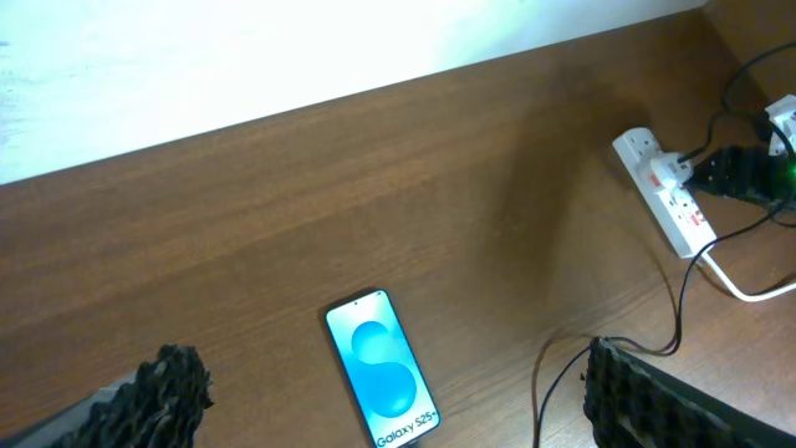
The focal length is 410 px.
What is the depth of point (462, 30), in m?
0.529
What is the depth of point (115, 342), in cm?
38.9
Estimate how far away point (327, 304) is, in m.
0.450
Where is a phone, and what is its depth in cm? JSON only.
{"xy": [399, 411], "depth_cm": 42.4}
